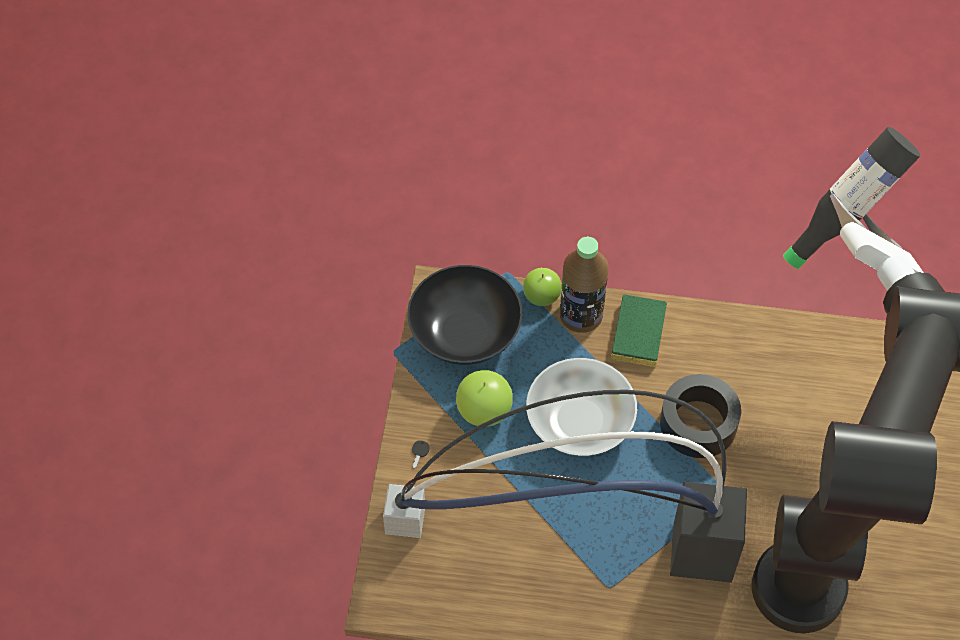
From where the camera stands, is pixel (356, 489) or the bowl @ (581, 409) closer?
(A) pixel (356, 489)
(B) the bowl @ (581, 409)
B
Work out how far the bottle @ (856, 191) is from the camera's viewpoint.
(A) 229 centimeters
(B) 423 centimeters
A
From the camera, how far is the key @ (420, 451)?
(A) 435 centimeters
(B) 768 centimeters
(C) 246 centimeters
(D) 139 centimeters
C
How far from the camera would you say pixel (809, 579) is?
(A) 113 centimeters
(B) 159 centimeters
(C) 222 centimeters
C
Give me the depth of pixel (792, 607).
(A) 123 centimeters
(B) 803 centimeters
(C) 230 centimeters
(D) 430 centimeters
C
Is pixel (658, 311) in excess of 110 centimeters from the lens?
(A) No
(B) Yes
B
